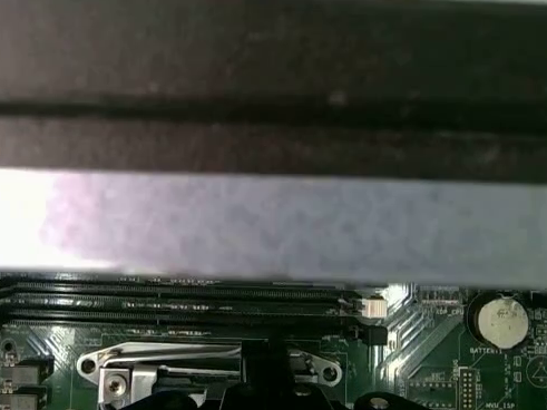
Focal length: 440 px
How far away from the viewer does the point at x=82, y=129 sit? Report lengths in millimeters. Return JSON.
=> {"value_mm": 27}
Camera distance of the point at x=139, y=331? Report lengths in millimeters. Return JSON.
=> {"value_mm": 170}
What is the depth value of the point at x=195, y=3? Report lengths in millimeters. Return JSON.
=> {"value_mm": 26}
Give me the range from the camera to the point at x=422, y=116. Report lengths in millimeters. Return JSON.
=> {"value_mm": 29}
